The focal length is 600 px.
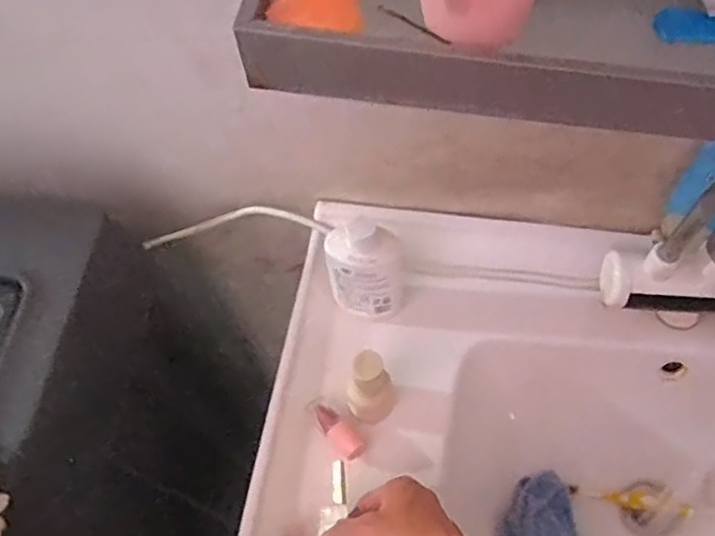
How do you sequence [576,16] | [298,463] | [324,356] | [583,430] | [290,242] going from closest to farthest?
[576,16] → [298,463] → [324,356] → [583,430] → [290,242]

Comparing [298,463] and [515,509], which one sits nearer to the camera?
[298,463]

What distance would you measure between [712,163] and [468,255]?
26.0 centimetres

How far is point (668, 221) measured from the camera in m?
0.565

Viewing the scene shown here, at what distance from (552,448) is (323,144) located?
0.416 meters

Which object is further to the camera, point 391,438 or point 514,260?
point 514,260

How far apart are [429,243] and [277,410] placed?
0.234 metres

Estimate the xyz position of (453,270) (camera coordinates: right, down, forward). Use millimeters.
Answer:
(107, 3, 654)

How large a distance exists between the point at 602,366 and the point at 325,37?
18.21 inches

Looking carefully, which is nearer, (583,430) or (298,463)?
(298,463)

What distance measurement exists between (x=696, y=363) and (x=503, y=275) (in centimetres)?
23.1

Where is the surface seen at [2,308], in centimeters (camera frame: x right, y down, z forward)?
(-27.4, 3.3, 53.5)

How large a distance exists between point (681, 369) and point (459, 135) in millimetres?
342

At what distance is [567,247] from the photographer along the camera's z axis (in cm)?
62.9

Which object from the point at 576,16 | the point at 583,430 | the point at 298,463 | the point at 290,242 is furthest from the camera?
the point at 290,242

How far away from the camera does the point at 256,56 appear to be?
1.201 feet

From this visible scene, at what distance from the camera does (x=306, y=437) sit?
54.4 cm

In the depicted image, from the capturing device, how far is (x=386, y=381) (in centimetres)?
55.0

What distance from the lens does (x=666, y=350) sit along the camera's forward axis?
60.2cm

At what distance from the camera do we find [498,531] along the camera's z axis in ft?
1.984

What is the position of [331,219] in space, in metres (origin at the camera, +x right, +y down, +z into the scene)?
(-0.024, -0.052, 0.661)

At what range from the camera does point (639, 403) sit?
0.632 metres

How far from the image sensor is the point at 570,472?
25.79 inches
